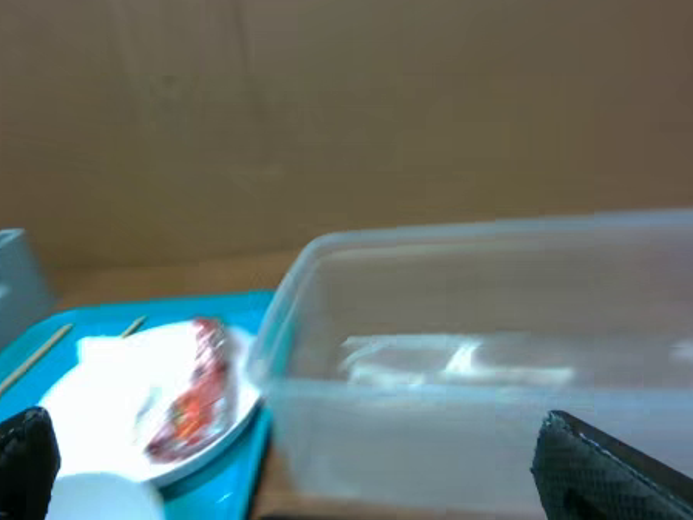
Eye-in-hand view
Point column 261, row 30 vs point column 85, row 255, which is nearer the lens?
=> Point column 261, row 30
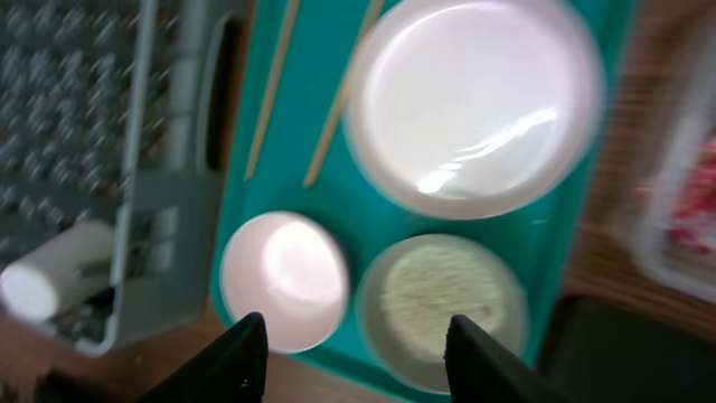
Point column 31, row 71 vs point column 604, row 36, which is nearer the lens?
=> Point column 604, row 36
